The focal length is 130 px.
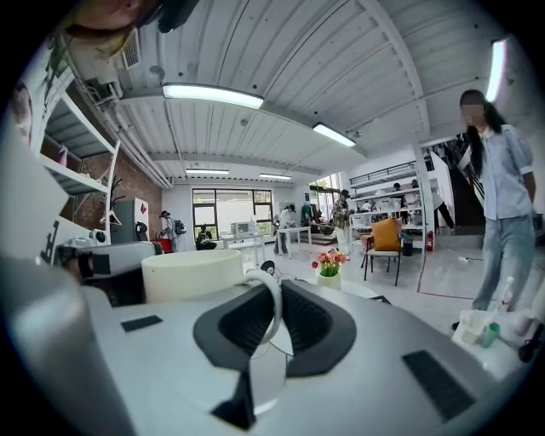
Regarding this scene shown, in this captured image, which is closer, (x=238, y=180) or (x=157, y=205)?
(x=157, y=205)

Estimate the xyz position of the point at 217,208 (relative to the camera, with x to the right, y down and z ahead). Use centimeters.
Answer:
(-246.9, -38.1, 507.4)

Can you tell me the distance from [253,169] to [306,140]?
7.462 ft

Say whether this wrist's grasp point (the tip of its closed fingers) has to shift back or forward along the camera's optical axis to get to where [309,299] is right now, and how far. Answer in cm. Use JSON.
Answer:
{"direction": "back", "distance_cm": 3.0}

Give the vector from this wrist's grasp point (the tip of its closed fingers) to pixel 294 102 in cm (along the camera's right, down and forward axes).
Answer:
(29.4, -196.2, 160.7)

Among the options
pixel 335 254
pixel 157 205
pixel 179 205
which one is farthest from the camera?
pixel 179 205

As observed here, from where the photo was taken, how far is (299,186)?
17.886 ft

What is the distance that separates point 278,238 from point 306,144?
275.7 cm

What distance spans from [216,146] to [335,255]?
3401 mm

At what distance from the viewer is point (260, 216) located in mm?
5525

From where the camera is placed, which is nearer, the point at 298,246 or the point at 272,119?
the point at 272,119

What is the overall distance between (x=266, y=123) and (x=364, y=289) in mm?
2848

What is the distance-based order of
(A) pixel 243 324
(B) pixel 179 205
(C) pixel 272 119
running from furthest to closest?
1. (B) pixel 179 205
2. (C) pixel 272 119
3. (A) pixel 243 324

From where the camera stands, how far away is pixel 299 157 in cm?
373.1

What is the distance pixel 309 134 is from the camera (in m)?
2.606

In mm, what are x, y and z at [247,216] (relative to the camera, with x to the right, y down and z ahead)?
(-1305, -27, 5606)

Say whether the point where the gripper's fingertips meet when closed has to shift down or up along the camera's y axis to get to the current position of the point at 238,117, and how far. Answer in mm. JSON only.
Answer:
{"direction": "up", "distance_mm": 1882}

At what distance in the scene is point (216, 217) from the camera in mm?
5058

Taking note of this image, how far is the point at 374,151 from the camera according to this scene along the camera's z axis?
123.53 inches

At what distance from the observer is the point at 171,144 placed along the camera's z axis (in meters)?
2.268

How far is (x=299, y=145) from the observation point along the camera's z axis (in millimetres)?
3083

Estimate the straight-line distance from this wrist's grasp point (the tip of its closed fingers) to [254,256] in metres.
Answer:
3.896

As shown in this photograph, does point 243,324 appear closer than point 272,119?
Yes

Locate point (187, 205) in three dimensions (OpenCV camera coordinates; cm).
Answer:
(-354.6, -46.6, 452.3)

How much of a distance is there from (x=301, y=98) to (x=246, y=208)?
4.572 m

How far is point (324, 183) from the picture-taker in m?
5.570

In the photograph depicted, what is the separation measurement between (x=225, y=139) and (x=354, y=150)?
3322mm
